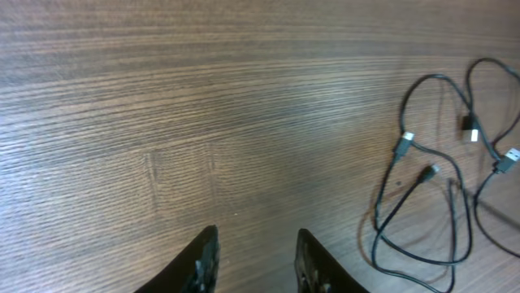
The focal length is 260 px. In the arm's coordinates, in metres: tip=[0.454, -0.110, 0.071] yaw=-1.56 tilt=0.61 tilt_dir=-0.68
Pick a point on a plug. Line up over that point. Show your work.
Plug: at (470, 125)
Where the gripper would land: (205, 198)
Offset right in the image ≈ 0.298 m
Offset up in the image ≈ 0.061 m
Image right, in the arm's axes = (cos(yaw), sin(yaw)) = (cos(-1.56), sin(-1.56)) = (0.011, -1.000)
Image up, in the arm's axes = (-sin(yaw), cos(yaw)) = (1.000, 0.011)
Move = offset right × image right + offset up × image up = 0.298 × (0.011, -1.000) + 0.061 × (1.000, 0.011) = (0.064, -0.297) m
New position = tip + move = (0.454, -0.110) + (0.064, -0.297) = (0.518, -0.407) m
Distance to move = √(0.064² + (-0.297)²) = 0.304 m
Lined up already (within 0.02 m)? 0.304 ≥ 0.02, so no
